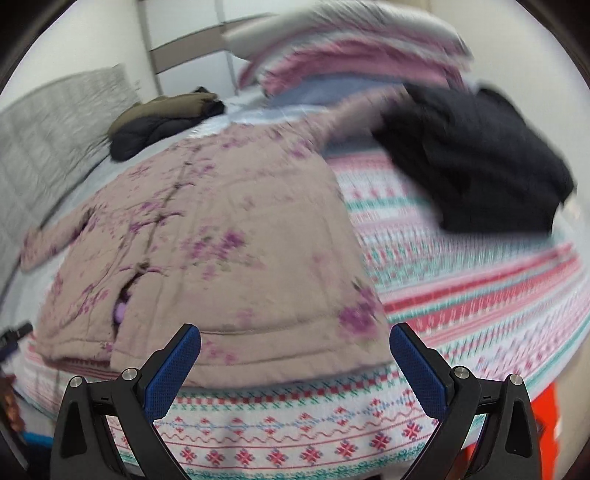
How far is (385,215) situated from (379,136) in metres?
0.279

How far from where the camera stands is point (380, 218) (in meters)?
0.293

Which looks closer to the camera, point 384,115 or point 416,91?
point 416,91

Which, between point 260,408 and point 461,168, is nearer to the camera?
point 260,408

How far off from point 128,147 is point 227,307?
0.990m

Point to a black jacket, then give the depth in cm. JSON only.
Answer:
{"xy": [472, 159], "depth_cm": 20.2}

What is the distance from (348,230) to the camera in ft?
0.839

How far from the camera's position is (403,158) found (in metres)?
0.359

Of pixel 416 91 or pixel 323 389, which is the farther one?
pixel 416 91

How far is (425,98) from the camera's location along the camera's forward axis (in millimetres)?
239

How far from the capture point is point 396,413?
14.2 centimetres

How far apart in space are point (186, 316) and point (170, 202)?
0.833ft

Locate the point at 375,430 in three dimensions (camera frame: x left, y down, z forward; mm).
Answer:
(-65, 140, 136)

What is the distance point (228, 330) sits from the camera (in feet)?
0.631

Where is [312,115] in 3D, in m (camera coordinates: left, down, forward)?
(-0.037, -0.308, 0.420)

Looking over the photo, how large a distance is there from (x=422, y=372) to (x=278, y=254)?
193 mm

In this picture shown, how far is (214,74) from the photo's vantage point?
5.080 ft

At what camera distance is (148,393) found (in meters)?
0.055
